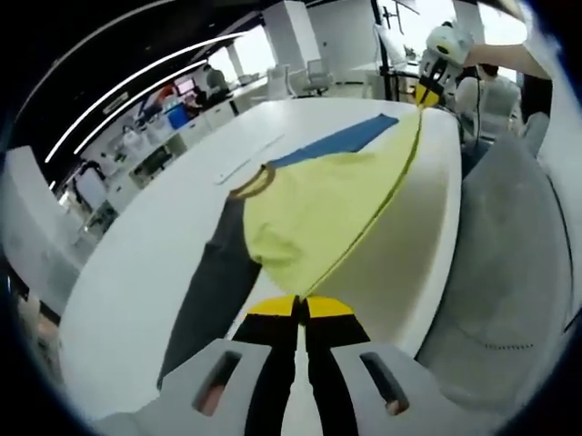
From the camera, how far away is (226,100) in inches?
84.92

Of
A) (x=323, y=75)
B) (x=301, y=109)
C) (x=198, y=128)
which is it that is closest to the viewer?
(x=301, y=109)

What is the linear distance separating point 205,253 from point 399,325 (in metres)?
0.357

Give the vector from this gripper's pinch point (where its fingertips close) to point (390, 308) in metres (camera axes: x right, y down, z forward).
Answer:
(0.119, 0.070, 0.080)

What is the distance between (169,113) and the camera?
1.752 m

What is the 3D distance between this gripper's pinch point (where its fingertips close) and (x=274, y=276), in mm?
165

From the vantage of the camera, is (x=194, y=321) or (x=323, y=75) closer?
(x=194, y=321)

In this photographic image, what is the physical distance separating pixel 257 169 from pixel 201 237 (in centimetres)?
24.1

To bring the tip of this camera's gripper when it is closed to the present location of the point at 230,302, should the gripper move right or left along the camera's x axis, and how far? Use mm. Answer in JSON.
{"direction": "left", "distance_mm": 104}

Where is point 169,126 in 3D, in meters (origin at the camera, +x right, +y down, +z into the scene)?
(-1.601, -1.082, 1.815)

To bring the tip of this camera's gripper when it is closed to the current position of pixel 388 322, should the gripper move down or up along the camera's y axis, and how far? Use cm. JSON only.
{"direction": "down", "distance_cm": 8.3}

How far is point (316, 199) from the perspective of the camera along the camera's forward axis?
0.369 metres

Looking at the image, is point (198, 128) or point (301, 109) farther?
point (198, 128)

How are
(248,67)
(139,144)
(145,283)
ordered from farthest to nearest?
1. (248,67)
2. (139,144)
3. (145,283)

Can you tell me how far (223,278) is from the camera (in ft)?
0.980

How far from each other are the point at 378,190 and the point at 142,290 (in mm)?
577

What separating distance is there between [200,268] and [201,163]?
53.0 centimetres

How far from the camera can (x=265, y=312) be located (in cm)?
8.6

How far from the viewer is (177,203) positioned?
53.0 cm

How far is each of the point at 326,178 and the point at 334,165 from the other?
0.154ft

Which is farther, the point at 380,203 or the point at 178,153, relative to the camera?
the point at 178,153

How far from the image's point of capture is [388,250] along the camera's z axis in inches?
10.25

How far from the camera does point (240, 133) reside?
0.805m

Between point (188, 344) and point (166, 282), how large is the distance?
162mm

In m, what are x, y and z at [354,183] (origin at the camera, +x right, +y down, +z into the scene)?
(0.112, -0.063, 0.375)

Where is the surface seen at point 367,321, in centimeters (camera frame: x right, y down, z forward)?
(8.6, 13.3, 20.2)

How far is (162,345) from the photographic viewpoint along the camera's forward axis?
22.3 cm
